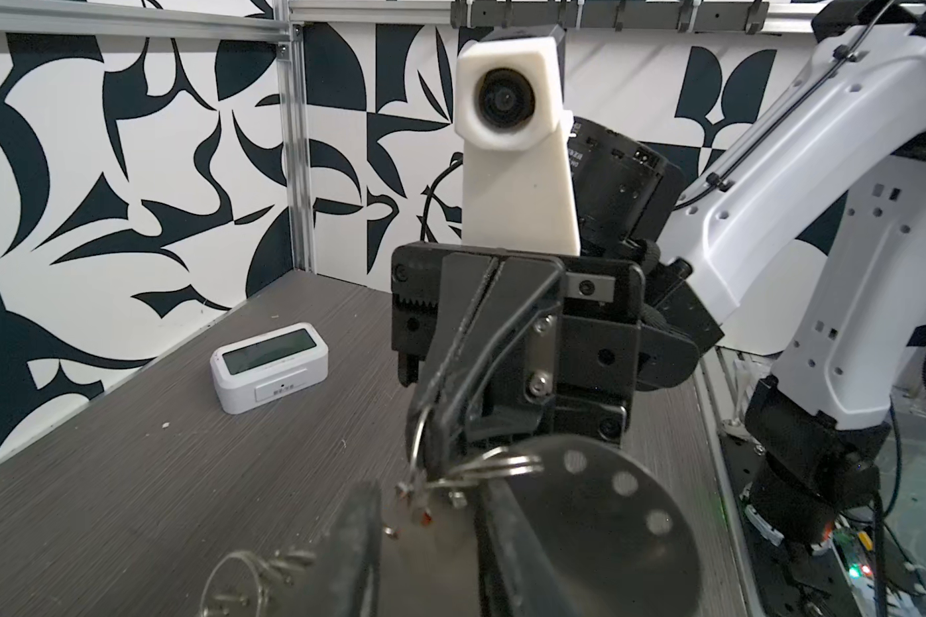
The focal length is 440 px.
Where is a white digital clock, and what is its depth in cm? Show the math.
Pixel: (268, 366)
Opposite edges: (259, 334), (281, 397)
Span in pixels = sqrt((281 - 259)^2 + (397 - 334)^2) = 67 px
Physical span: about 8.4 cm
Distance = focal length * physical span / span in pixels = 440 * 8.4 / 67 = 55.2 cm
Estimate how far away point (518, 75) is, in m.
0.150
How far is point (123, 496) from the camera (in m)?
0.437
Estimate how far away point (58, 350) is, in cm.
53.3
